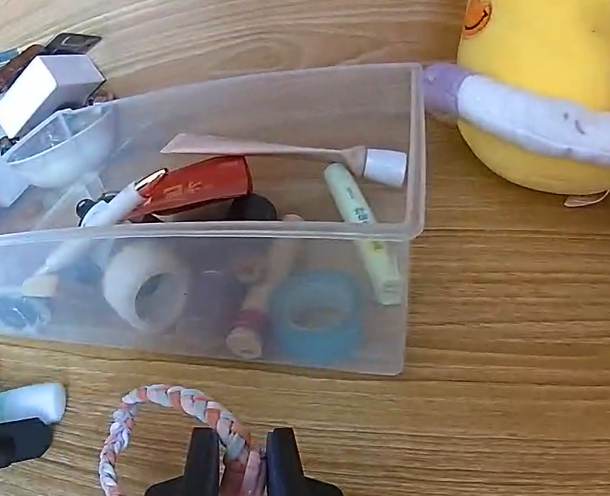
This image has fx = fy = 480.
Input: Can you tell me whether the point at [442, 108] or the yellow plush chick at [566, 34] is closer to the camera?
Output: yellow plush chick at [566, 34]
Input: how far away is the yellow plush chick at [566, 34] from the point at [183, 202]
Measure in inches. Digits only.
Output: 8.0
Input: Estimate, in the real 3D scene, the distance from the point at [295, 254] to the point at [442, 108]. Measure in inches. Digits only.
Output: 5.2
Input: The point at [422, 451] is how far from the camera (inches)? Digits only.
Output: 6.1
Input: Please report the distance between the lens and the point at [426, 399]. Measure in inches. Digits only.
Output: 6.8
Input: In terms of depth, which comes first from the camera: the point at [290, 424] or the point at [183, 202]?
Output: point at [290, 424]
